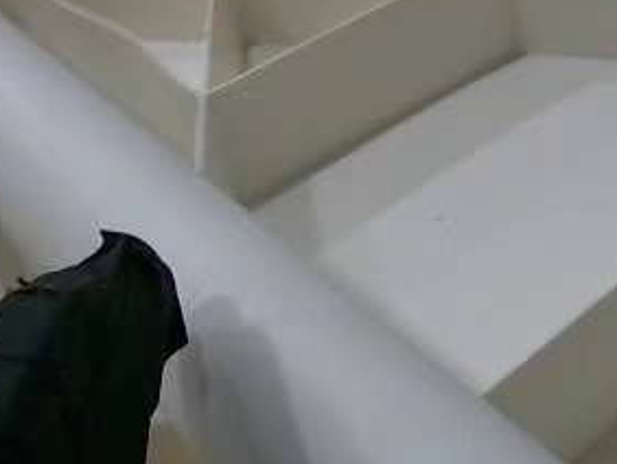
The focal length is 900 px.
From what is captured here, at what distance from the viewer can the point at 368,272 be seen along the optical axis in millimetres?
181

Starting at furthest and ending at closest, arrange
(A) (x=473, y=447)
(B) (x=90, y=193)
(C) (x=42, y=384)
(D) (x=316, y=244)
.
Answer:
(D) (x=316, y=244) > (B) (x=90, y=193) > (A) (x=473, y=447) > (C) (x=42, y=384)

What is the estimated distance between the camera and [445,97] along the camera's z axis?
0.226 meters

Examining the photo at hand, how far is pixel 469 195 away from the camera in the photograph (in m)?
0.192

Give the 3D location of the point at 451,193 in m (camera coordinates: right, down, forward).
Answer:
(0.032, -0.009, 0.194)

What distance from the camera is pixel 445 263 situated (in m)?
0.176

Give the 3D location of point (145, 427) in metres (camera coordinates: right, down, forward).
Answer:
(-0.017, 0.020, 0.097)

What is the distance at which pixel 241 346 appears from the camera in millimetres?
114

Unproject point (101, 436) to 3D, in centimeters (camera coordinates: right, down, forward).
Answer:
(-1.9, 1.9, 8.6)

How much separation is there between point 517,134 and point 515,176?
17 millimetres

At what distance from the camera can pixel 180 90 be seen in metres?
0.210

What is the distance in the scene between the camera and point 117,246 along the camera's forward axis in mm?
95

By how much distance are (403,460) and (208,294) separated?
3.6 centimetres

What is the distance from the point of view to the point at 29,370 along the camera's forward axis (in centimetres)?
7.2

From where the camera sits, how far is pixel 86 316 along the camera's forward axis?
0.083m

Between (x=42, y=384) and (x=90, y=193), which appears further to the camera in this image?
(x=90, y=193)

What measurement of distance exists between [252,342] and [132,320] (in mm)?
23

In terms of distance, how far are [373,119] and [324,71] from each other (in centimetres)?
1.9

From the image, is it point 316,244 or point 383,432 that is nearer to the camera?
point 383,432

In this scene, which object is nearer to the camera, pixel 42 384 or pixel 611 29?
pixel 42 384

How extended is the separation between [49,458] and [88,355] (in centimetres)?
1.1

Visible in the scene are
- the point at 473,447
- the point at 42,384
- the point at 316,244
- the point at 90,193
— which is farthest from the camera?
the point at 316,244
